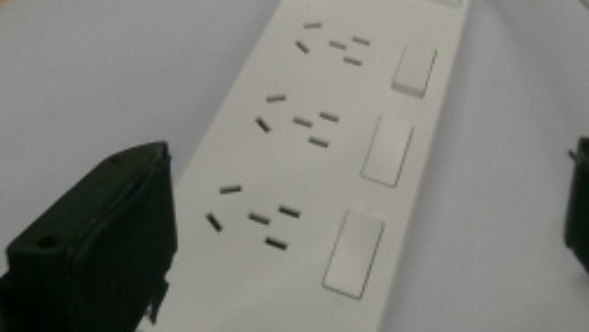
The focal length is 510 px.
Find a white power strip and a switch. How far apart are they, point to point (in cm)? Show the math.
White power strip: pixel (295, 190), depth ≈ 18.7 cm
Switch: pixel (351, 260), depth ≈ 17.4 cm
Difference across the image ≈ 3.0 cm
Depth difference = 18.7 − 17.4 = 1.3 cm
Total distance = √(difference across the image² + depth difference²) = √(3.0² + 1.3²) = 3.3 cm
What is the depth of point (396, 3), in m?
0.240
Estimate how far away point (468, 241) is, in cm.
20.6
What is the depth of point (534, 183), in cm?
22.2
